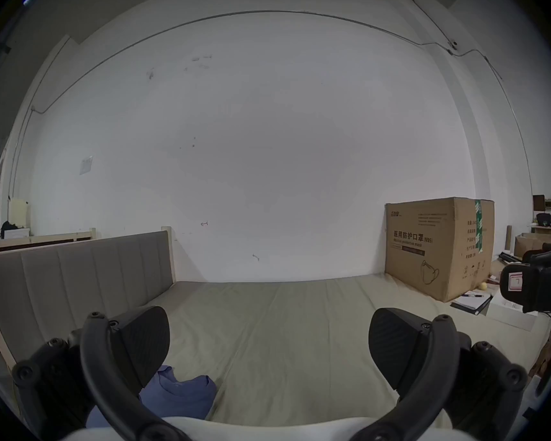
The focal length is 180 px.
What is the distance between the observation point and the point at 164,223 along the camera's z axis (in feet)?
3.74

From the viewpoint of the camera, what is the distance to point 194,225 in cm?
114.6

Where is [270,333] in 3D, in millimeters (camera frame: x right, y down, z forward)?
(-14, 404, 575)

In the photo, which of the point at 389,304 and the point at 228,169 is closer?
the point at 389,304

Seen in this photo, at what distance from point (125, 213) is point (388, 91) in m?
2.40

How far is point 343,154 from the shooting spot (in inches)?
45.36

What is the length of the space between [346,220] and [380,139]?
0.68m

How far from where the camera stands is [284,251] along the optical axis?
1.16 meters

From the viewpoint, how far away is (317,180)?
115.8 centimetres

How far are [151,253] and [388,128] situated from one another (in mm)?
1840

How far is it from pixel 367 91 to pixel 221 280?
1831 millimetres

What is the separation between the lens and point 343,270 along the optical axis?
117.0cm

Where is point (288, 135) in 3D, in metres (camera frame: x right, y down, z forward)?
(0.090, -0.572, 1.145)

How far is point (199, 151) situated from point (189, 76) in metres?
0.77

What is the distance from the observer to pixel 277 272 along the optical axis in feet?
3.81

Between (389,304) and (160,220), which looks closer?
(389,304)

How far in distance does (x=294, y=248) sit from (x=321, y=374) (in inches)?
32.87

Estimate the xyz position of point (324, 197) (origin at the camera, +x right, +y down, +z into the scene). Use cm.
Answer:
(32.1, -15.0, 116.2)

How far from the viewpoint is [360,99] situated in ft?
3.71

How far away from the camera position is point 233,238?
1.15m

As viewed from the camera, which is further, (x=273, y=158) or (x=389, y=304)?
(x=273, y=158)
